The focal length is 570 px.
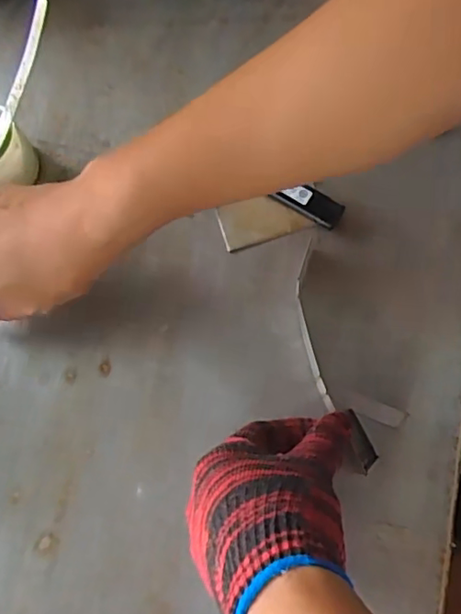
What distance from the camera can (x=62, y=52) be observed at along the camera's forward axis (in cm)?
48.3

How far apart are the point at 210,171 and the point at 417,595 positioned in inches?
11.67

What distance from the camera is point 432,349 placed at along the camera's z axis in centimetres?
41.7

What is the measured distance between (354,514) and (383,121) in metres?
0.254

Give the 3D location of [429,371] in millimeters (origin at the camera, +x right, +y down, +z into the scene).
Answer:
(147, 47, 411)

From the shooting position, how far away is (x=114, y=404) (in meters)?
0.410

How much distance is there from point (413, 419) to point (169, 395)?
173mm

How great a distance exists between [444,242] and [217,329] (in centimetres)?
19.0

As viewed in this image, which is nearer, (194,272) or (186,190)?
(186,190)

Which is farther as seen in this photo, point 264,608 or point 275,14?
point 275,14

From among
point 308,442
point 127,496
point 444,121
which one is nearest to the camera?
point 444,121

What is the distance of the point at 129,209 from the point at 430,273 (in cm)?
24.1

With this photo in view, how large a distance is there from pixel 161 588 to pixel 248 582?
13.8 centimetres

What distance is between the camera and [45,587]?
0.380m

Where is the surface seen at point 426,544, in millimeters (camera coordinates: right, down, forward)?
(130, 156, 376)

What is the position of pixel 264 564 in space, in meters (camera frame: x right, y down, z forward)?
(0.016, 0.112, 0.257)

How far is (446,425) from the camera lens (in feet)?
1.295

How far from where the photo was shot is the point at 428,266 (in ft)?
1.406

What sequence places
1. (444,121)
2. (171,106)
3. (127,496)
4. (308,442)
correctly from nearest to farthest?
(444,121) → (308,442) → (127,496) → (171,106)

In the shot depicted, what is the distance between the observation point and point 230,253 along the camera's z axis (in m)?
0.431

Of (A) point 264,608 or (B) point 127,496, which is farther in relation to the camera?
(B) point 127,496

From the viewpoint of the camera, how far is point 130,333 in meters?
0.420

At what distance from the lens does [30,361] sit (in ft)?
1.375
